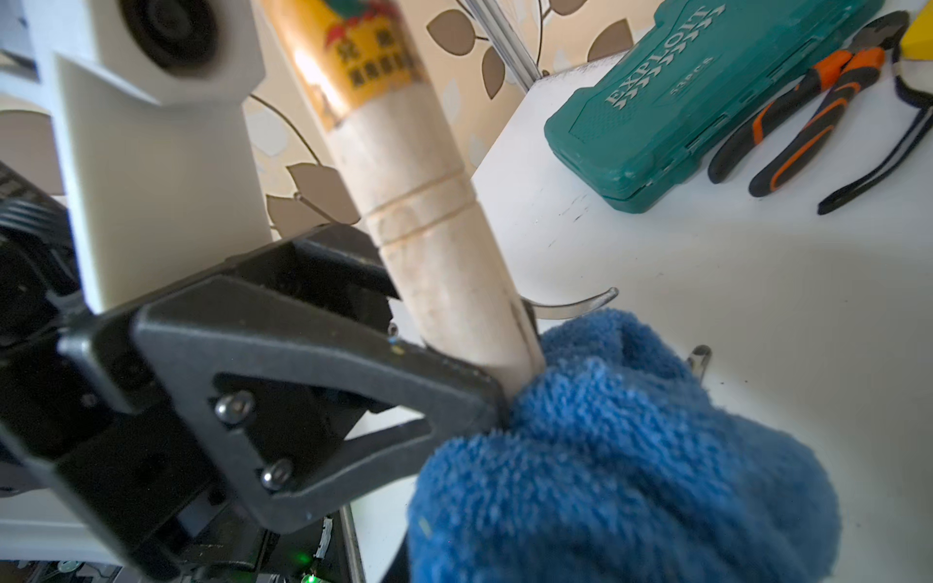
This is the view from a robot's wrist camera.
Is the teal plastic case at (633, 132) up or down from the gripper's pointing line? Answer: up
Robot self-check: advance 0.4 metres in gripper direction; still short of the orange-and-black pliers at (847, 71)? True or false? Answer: false
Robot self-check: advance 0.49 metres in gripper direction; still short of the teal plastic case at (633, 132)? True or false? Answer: false
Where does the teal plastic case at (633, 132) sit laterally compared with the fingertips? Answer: right: 5.6 inches
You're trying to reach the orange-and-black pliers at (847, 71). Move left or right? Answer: right
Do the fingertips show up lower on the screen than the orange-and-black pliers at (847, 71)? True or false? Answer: true
